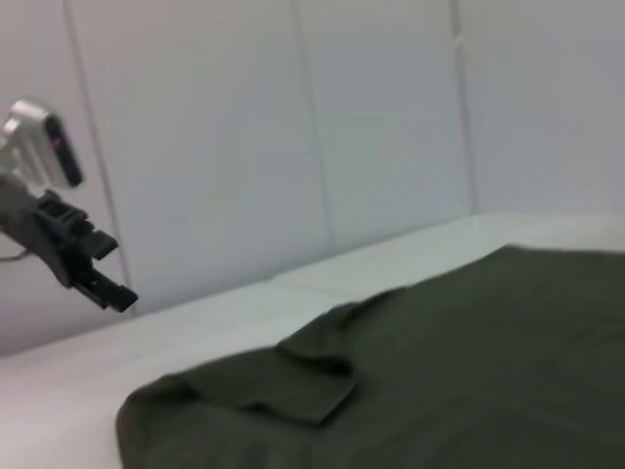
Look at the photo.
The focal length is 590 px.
depth from camera for the spot at pixel [17, 20]
83 cm
the camera and the spot at pixel [223, 155] less than 40 cm apart?
no
Which one's further back, the spot at pixel [567, 366] or the spot at pixel [251, 190]?
the spot at pixel [251, 190]
Which one's nearer, the spot at pixel [389, 258] or the spot at pixel [102, 109]?
the spot at pixel [102, 109]
For this image, determine the depth of the spot at pixel [244, 132].
104 cm
